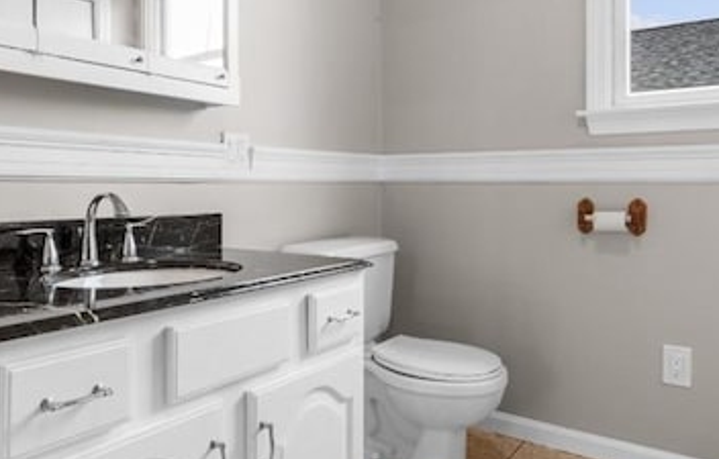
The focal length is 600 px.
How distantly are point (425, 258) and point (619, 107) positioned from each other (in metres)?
0.94

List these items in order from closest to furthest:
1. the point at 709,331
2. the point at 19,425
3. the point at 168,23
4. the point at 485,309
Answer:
1. the point at 19,425
2. the point at 168,23
3. the point at 709,331
4. the point at 485,309

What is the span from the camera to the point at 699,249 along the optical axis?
2015mm

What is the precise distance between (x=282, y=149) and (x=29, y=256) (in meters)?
0.96

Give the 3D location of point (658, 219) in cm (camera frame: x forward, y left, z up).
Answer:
(207, -100, 4)

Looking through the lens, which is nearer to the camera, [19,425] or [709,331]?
[19,425]

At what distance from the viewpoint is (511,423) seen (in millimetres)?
2387

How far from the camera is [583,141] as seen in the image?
2182mm

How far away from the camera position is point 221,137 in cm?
188

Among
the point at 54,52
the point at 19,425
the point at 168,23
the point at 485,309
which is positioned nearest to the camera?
the point at 19,425

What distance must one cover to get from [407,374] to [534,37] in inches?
52.0

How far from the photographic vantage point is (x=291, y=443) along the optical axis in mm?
1333

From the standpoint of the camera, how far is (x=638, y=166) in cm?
208

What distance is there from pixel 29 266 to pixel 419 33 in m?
1.80

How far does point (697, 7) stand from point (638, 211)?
71 cm

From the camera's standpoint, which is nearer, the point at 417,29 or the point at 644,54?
the point at 644,54

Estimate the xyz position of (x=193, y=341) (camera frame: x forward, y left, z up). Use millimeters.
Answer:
(1095, 305, -204)

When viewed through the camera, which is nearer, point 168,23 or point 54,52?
point 54,52

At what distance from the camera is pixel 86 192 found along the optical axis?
59.2 inches

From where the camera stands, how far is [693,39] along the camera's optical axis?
81.0 inches

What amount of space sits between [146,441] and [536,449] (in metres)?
1.70

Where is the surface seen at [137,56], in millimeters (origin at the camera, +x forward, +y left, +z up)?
(1492, 560, 438)

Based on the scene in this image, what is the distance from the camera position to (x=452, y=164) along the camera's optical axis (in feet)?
8.11
